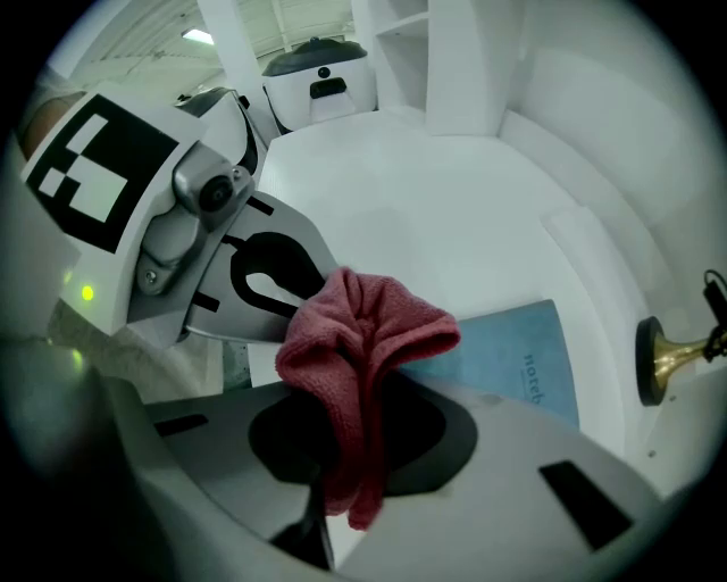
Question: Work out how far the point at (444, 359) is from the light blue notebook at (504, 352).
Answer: 5.3 centimeters

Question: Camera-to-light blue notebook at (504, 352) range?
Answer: 11.2 centimeters

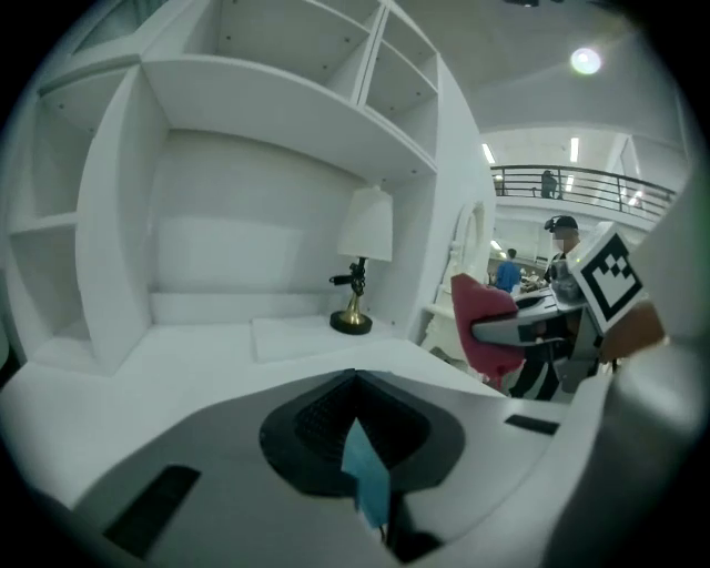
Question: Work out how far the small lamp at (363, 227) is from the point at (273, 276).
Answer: 30.6 centimeters

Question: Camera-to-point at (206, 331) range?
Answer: 33.5 centimeters

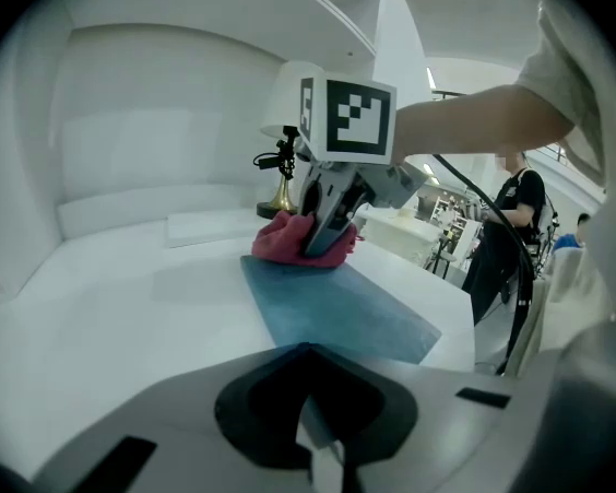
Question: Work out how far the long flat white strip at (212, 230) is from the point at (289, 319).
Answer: 23.8 centimeters

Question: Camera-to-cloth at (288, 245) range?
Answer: 18.7 centimeters

